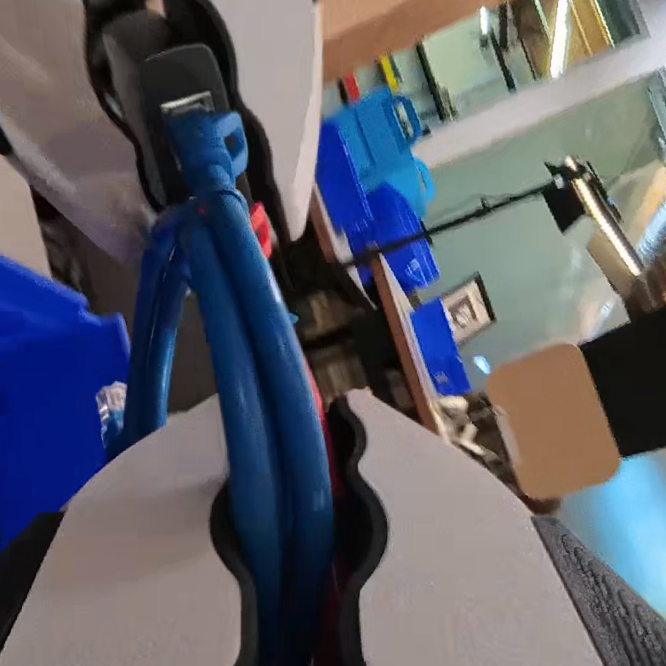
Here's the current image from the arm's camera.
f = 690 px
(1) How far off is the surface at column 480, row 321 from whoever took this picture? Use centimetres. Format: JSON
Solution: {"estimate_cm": 281.1}
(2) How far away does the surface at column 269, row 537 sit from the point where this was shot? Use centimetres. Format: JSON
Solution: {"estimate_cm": 8.9}
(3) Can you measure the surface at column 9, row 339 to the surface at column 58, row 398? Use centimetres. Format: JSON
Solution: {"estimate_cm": 4.3}
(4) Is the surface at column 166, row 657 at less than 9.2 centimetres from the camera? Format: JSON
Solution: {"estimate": true}
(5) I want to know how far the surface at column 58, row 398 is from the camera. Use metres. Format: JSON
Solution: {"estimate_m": 0.385}
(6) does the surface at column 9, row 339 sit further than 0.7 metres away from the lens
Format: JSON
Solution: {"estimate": false}
